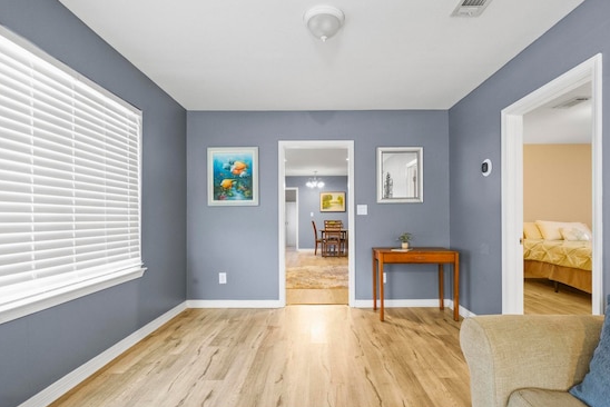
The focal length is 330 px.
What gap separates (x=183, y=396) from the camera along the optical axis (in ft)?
6.32

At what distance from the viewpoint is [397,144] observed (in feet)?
12.4

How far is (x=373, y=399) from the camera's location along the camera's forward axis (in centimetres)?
183

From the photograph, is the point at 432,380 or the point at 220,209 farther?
the point at 220,209

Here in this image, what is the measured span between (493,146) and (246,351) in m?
2.69

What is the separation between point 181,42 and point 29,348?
6.83 feet

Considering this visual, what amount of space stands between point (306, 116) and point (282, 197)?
0.98 metres

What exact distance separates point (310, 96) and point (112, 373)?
284 centimetres

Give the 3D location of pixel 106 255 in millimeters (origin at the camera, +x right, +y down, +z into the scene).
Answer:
(-1423, 374, 2403)

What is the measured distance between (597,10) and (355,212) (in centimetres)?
255

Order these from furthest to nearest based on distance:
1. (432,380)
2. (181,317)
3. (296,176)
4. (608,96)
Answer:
(296,176) > (181,317) > (432,380) > (608,96)

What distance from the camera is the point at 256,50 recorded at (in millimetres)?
2460

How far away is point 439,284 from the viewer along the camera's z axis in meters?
3.67

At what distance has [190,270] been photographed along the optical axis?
380 cm

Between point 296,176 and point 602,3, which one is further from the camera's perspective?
point 296,176

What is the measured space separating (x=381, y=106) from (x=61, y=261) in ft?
10.5

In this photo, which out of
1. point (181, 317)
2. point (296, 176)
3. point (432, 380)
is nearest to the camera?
point (432, 380)

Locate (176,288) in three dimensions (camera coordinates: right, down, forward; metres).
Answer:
(-1.36, 0.91, 3.52)

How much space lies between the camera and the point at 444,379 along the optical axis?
6.65 ft

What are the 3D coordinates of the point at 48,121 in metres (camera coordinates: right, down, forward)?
(-1.44, -0.46, 1.91)

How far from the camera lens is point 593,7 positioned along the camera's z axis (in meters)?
1.76

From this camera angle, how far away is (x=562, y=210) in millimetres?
5590

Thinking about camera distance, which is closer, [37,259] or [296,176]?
[37,259]
